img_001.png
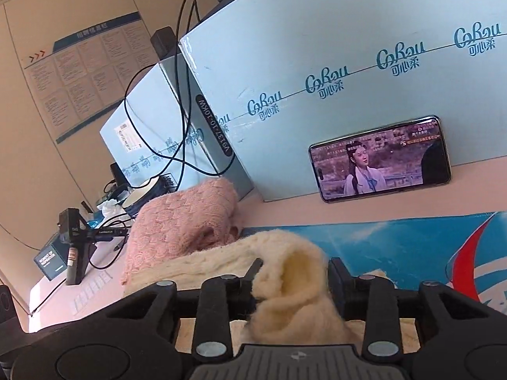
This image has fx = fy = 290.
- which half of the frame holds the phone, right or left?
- right
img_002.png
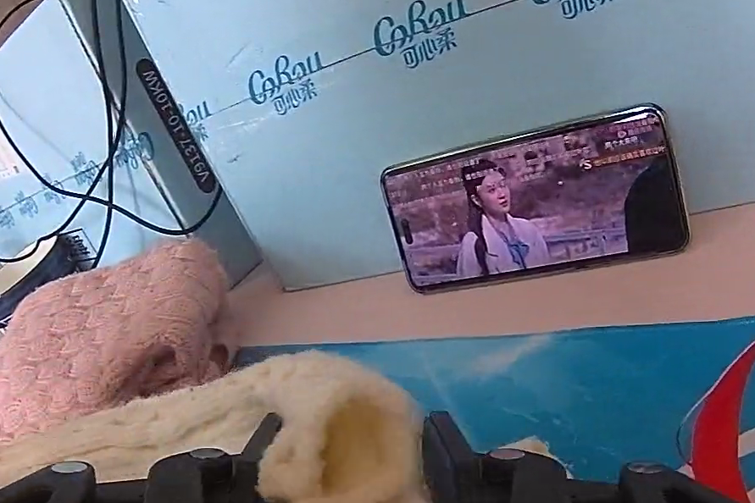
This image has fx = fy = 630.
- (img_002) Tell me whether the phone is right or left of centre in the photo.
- right
